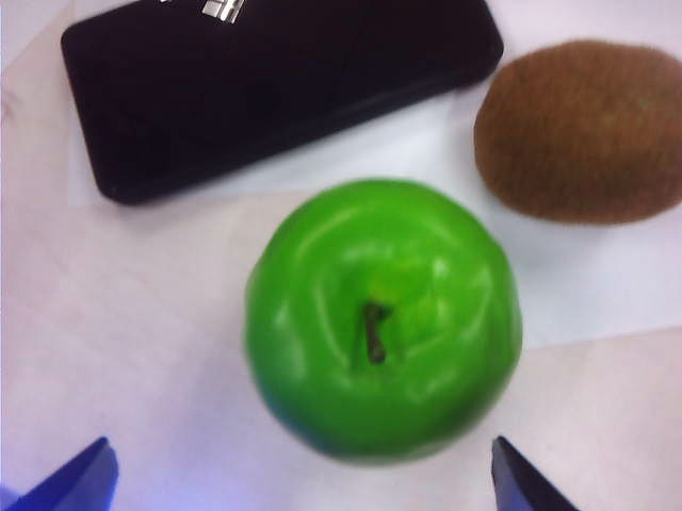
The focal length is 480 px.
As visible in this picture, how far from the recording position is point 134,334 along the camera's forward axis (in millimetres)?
193

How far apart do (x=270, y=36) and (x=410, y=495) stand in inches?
7.30

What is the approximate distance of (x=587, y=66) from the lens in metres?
0.144

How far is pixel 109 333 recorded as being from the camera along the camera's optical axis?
0.194 metres

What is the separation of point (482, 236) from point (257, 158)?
0.331 ft

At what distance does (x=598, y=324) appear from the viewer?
0.594 ft

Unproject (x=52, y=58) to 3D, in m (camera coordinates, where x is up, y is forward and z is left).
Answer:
(0.087, 0.215, 0.130)

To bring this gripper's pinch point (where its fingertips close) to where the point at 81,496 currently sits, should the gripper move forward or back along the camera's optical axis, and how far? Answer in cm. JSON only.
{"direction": "back", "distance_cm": 1.7}

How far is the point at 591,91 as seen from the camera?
0.462 ft

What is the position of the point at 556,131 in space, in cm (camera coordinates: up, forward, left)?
(3.6, 14.3, -6.1)

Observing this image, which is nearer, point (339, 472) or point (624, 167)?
point (624, 167)

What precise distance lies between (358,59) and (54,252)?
147 millimetres

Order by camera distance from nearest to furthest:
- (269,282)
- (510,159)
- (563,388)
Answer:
(269,282)
(510,159)
(563,388)

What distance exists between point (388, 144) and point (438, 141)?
0.79 inches

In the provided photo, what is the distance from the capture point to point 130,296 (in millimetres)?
196

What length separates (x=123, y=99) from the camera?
7.82 inches

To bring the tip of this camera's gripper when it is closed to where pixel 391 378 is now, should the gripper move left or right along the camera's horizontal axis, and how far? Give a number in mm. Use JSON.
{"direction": "right", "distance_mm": 19}

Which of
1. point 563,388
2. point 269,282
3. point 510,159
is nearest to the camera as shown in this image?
point 269,282

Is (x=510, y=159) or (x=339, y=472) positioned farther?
(x=339, y=472)

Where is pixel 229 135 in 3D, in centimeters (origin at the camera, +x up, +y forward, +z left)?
(4.7, 19.2, 4.6)

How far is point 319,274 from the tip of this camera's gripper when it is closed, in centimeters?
4.2

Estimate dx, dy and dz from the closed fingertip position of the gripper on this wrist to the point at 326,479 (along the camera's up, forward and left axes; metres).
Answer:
(-0.046, 0.084, -0.001)

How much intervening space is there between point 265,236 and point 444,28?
10.9 centimetres

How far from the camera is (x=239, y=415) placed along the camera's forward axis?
0.185 m

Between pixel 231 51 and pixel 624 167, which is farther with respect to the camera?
pixel 231 51

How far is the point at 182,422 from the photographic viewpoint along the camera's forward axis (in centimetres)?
18.6

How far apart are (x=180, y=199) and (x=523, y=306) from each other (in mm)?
143
